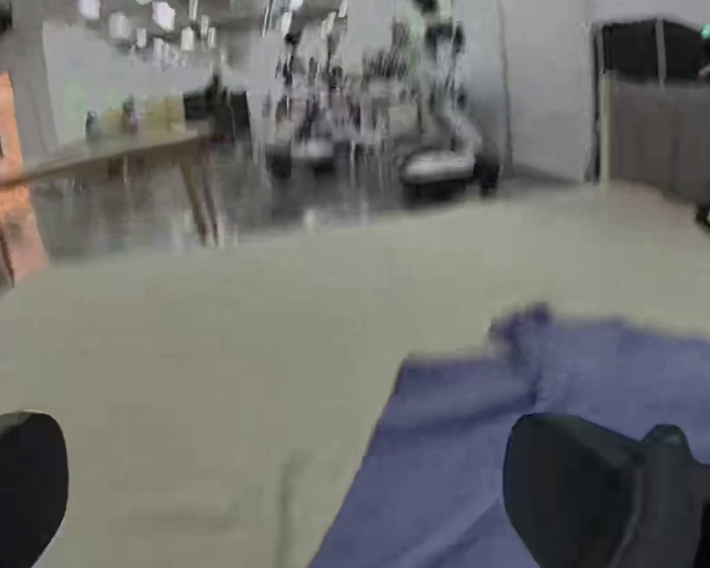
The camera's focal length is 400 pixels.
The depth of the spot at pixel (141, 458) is 15.9 inches.
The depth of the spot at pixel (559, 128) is 106.1 inches.
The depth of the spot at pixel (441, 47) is 87.9 inches.
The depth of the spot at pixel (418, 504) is 13.7 inches.
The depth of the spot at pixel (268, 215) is 127.7 inches.
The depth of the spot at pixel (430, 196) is 102.2 inches.
